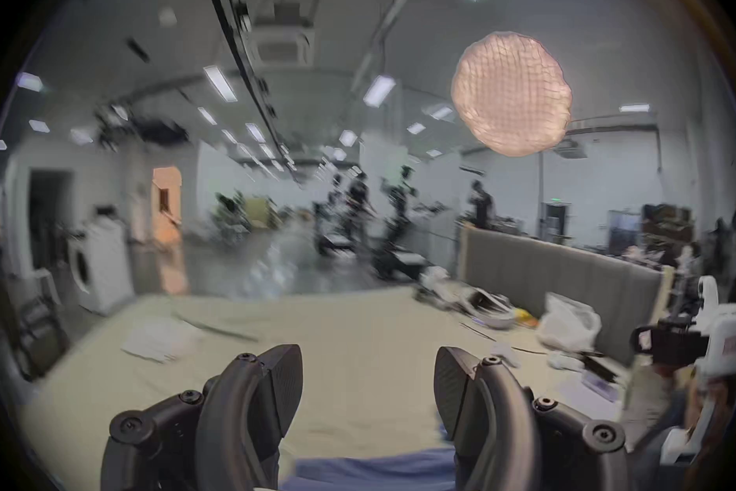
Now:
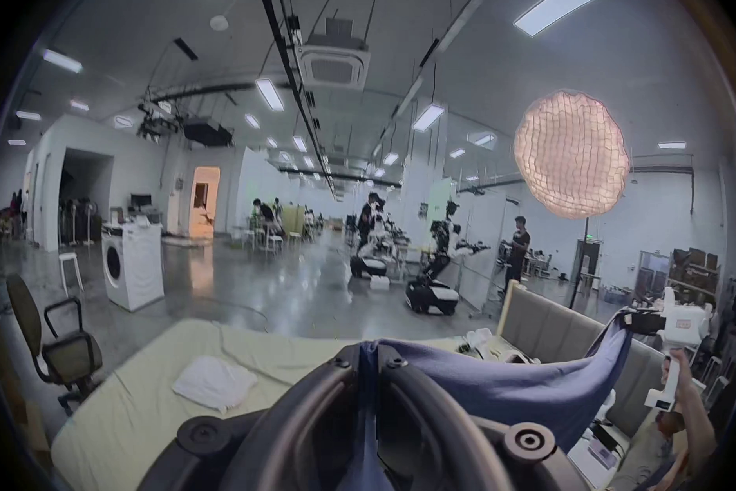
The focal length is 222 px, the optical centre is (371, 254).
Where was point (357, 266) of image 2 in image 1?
[321, 244]
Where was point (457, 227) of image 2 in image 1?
[413, 191]
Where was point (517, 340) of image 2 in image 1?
[480, 282]
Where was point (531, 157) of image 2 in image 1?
[471, 102]
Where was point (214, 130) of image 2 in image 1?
[169, 128]
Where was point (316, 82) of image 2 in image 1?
[264, 64]
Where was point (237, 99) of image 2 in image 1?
[190, 94]
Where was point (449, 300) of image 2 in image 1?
[414, 265]
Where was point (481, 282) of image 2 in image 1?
[447, 244]
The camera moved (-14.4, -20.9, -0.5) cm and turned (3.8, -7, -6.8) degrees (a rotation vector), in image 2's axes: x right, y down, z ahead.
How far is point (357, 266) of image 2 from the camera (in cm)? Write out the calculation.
In image 1: (321, 244)
Lens distortion: small
With the camera's turn undone = (321, 244) rotated by (-3.8, 7, 6.8) degrees = (350, 255)
Disparity in y = 255 − 266 = -11 px
Pixels from centre = 255 − 254 = 1 px
Depth = (focal length × move down − pixels from centre × move ahead) ÷ disparity = (222 × (-20.9) − 1 × (-0.5)) ÷ (-11) = (-4639.8 − (-0.5)) ÷ (-11) = -4639.3 ÷ (-11) = 421.8 cm
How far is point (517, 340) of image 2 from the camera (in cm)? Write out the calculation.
In image 1: (480, 282)
Lens distortion: too large to triangulate
Depth ≈ 111.1 cm
